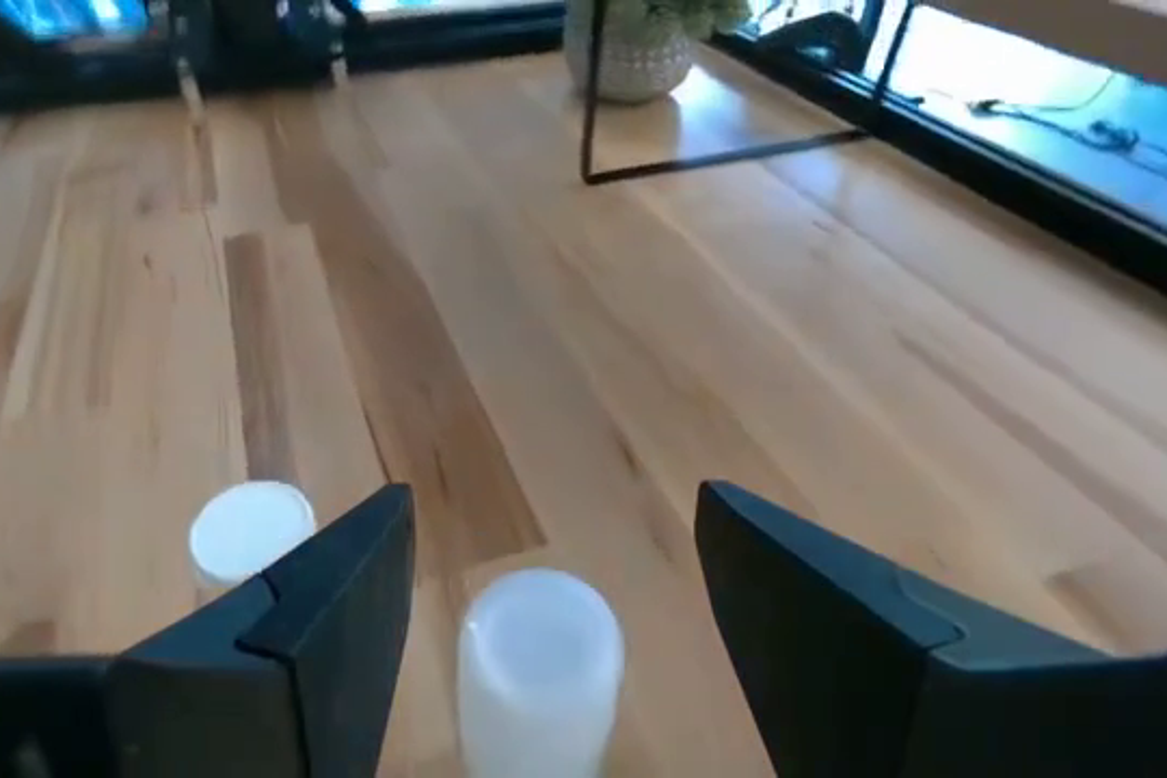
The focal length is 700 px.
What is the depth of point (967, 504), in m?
0.234
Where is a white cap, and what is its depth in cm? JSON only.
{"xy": [253, 521], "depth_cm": 15.3}
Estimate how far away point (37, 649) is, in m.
0.194
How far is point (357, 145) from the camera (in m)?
0.442
